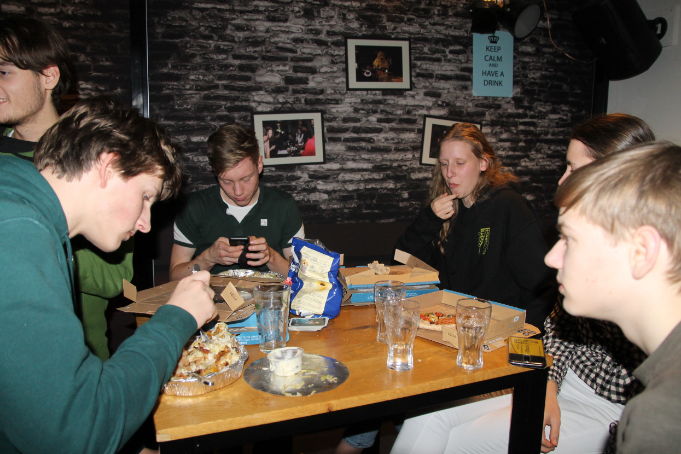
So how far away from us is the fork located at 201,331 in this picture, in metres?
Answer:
1.159 m
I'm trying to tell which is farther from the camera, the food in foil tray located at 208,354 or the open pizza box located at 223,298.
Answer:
the open pizza box
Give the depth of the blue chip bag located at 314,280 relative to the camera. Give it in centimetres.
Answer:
145.6 cm
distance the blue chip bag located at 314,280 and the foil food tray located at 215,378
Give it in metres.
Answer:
0.472 m
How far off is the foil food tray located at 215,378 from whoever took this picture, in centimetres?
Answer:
104.2 cm
